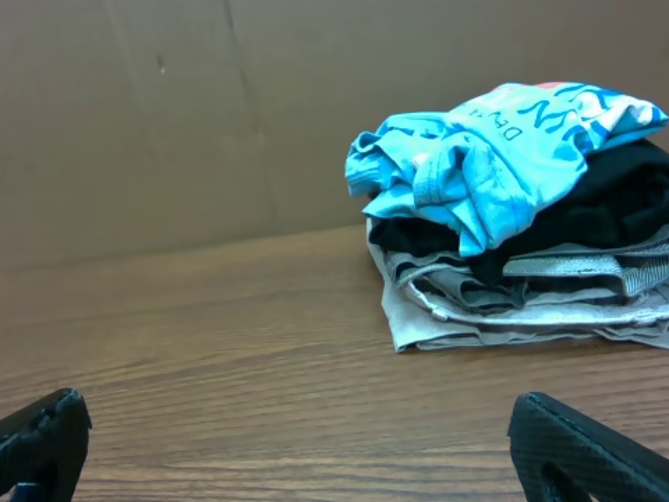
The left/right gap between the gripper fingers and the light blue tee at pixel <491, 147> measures 14.5 centimetres right.
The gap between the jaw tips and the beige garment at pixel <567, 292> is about 32.6 centimetres.
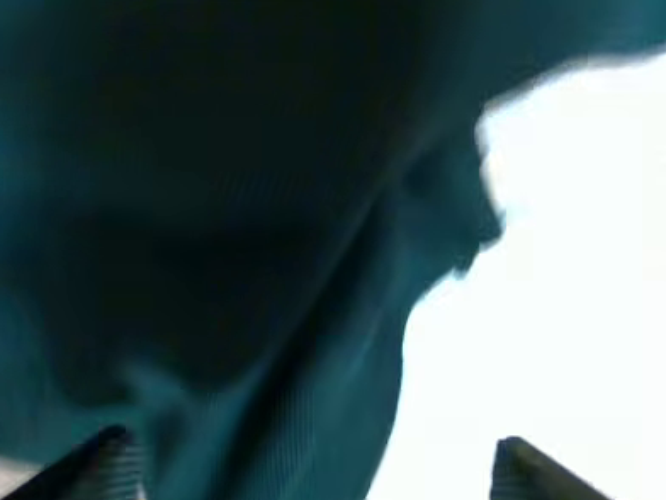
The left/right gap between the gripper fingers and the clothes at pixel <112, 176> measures 3.8 centimetres left.
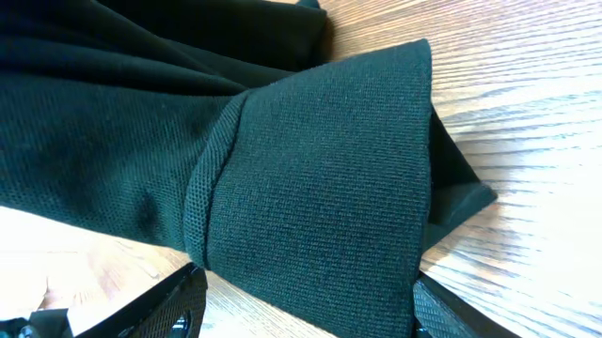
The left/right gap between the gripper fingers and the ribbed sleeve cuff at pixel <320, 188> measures 0.6 centimetres right.
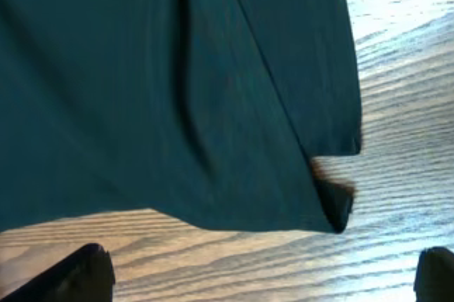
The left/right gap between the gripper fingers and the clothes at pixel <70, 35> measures 11.6 centimetres left.
